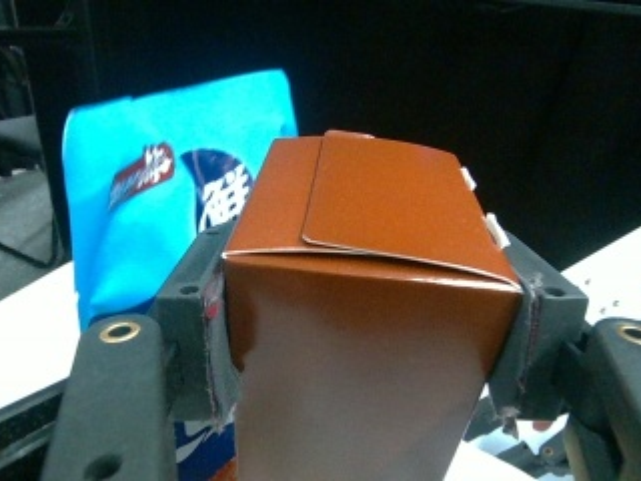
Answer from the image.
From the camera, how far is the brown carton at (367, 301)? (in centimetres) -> Approx. 7.8 centimetres.
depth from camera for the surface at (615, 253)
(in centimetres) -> Approx. 23.9 centimetres.
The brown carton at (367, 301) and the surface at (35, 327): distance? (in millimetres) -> Approx. 442 millimetres.
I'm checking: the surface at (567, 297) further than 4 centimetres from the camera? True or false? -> True.
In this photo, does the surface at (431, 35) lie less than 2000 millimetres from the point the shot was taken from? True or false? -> True.
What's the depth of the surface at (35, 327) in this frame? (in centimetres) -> Approx. 40.9 centimetres.
